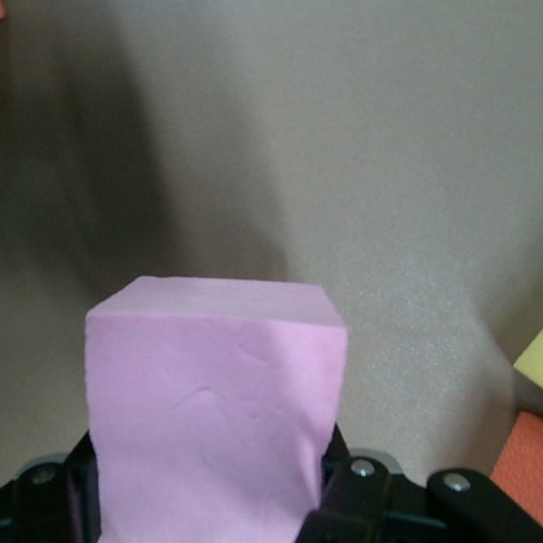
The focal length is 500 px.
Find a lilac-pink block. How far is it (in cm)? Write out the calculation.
Pixel: (215, 374)
Edges: (89, 411), (336, 411)
Span in pixels = 336 − 89 = 247 px
True span ≈ 5.7 cm
Distance from the camera = focal length × true span ÷ span in pixels = 500 × 5.7 ÷ 247 = 11.5 cm
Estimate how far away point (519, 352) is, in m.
0.211
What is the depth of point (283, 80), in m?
0.206
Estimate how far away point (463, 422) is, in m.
0.215
